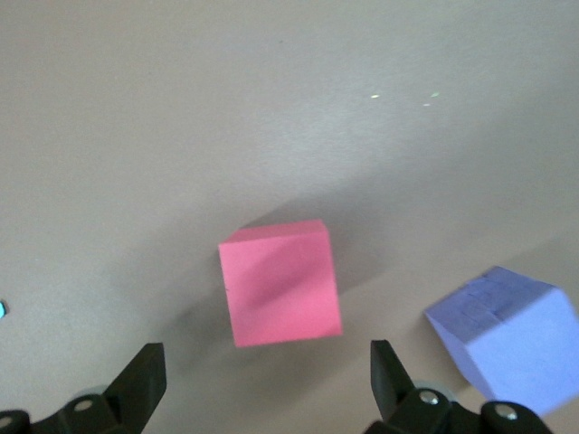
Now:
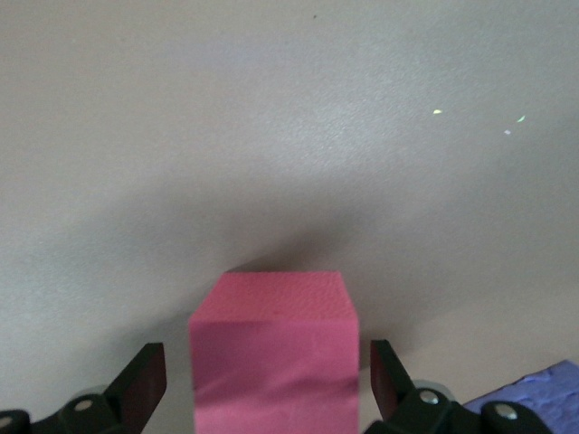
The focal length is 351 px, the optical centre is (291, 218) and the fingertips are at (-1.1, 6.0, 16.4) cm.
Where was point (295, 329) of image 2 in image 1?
[288, 242]
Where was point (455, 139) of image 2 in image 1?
[390, 114]
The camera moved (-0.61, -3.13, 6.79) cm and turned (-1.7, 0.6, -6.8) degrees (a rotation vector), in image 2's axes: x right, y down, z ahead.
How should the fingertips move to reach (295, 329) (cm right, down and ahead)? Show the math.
Match in image 1: (288, 242)
Lens distortion: small
Without the rotation = (288, 242) rotated by (1.7, -0.6, 6.8) degrees = (282, 231)
Parallax in y = 231 - 329 = -98 px
Pixels from centre = 231 - 218 = 13 px
Depth = (focal length * move down - pixels from centre * move ahead) / parallax = (351 * (-3.13) - 13 * 6.79) / (-98) = (-1098.63 - 88.27) / (-98) = -1186.9 / (-98) = 12.1 cm
Right of the camera = (x - centre x) * depth / focal length = (295 - 291) * 12.1 / 351 = 0.1 cm
Down from the camera = (y - centre y) * depth / focal length = (329 - 218) * 12.1 / 351 = 3.8 cm
Offset = (right, down, depth) - fingertips = (0.1, 3.8, 12.1) - (-1.1, 6.0, 16.4) = (1.2, -2.2, -4.3) cm
Between the fingers? no
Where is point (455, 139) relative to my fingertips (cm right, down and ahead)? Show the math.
Match in image 1: (390, 114)
Lens distortion: small
Without the rotation = (390, 114) rotated by (1.7, -0.6, 6.8) degrees = (399, 115)
Parallax in x = 399 - 455 = -56 px
Pixels from centre = 399 - 291 = 108 px
Depth = (focal length * move right - pixels from centre * move ahead) / parallax = (351 * (-0.61) - 108 * 6.79) / (-56) = (-214.11 - 733.32) / (-56) = -947.43 / (-56) = 16.9 cm
Right of the camera = (x - centre x) * depth / focal length = (455 - 291) * 16.9 / 351 = 7.9 cm
Down from the camera = (y - centre y) * depth / focal length = (139 - 218) * 16.9 / 351 = -3.8 cm
Offset = (right, down, depth) - fingertips = (7.9, -3.8, 16.9) - (-1.1, 6.0, 16.4) = (9.0, -9.8, 0.5) cm
Between the fingers? no
